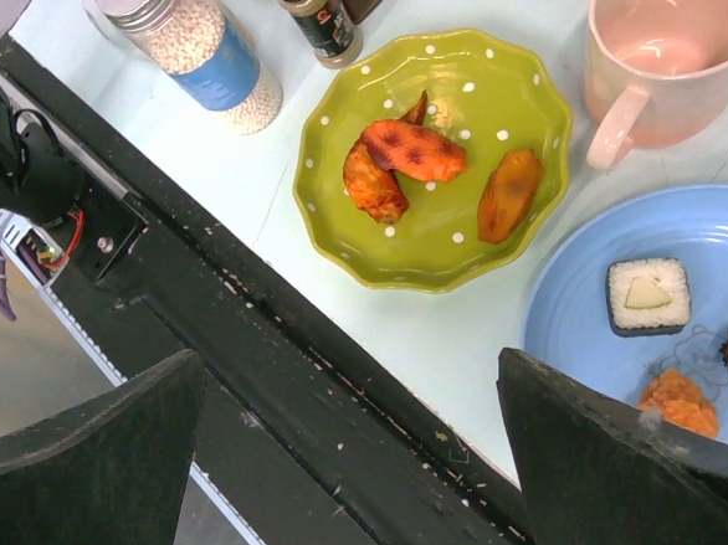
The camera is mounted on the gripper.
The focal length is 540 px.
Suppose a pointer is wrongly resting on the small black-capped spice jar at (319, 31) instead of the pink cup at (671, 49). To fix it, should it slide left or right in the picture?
right
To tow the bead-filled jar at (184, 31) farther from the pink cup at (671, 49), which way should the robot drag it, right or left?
left
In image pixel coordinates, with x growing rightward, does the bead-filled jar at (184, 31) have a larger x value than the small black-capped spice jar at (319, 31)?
no
